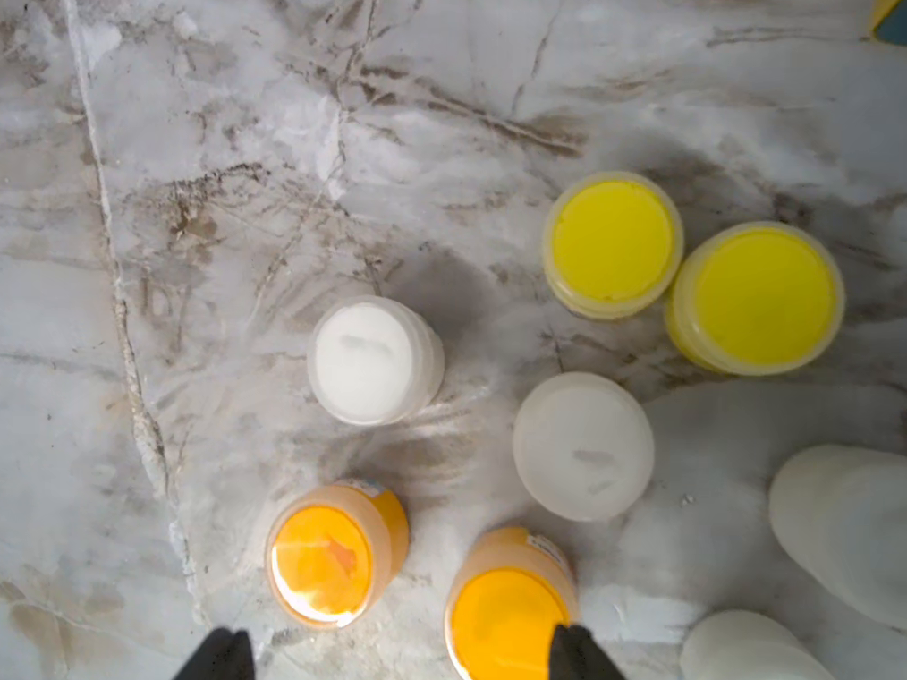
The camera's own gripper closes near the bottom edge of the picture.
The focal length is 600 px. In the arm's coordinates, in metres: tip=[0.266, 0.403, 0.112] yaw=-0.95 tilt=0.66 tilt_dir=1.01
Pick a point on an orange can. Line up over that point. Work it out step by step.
Orange can: at (504, 619)
Spot straight below the gripper: (471, 560)
Gap right in the picture ≈ 0.009 m
Gap up in the picture ≈ -0.011 m
Picture right, in the arm's axes = (cos(yaw), sin(yaw)) = (cos(-0.95), sin(-0.95)) = (0.582, -0.813)
Picture up, in the arm's axes = (-sin(yaw), cos(yaw)) = (0.813, 0.582)
Move = gap right × picture right + gap up × picture up = 0.009 × (0.582, -0.813) + (-0.011) × (0.813, 0.582) = (-0.004, -0.014) m
Target = tip + move = (0.266, 0.403) + (-0.004, -0.014) = (0.262, 0.389) m
Distance to move = √((-0.004)² + (-0.014)²) = 0.015 m
Lined up before moving (within 0.02 m)? 0.015 < 0.02, so yes
